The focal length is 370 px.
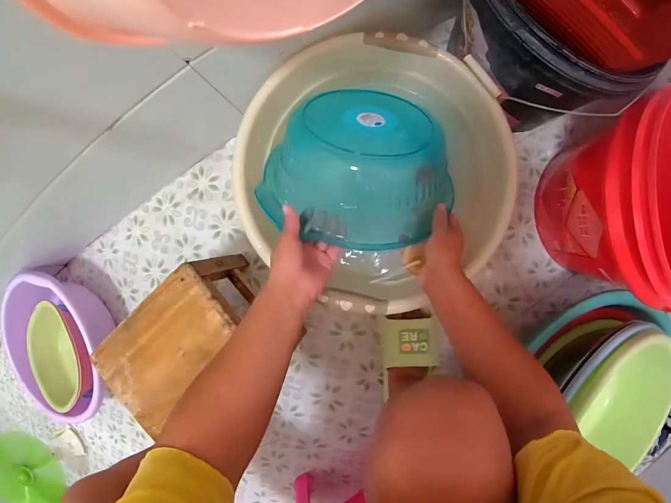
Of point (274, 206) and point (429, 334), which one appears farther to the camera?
point (429, 334)

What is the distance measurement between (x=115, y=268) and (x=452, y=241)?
2.404ft

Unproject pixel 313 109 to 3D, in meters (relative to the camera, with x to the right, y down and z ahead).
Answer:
(-0.030, -0.195, 0.487)

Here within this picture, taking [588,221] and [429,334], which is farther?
[429,334]

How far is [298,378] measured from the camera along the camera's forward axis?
0.744m

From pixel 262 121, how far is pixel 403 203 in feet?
0.830

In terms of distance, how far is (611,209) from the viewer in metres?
0.376

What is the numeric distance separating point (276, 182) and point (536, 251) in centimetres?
53.0

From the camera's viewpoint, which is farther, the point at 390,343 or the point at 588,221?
the point at 390,343

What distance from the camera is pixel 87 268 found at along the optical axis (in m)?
0.770

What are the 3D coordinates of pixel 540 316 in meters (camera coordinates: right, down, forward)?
(0.417, 0.141, 0.675)

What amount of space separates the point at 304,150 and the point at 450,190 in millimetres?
233

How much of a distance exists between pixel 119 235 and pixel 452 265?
71.6 cm

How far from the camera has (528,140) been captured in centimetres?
67.3

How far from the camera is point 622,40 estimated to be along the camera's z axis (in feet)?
0.751

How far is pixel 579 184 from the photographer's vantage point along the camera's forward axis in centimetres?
48.2

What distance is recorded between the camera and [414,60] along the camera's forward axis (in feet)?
1.859

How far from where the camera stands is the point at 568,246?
55.3 cm

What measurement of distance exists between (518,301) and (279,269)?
0.520 meters

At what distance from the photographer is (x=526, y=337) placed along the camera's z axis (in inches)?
26.82

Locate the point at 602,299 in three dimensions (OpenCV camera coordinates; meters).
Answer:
(0.444, 0.092, 0.504)
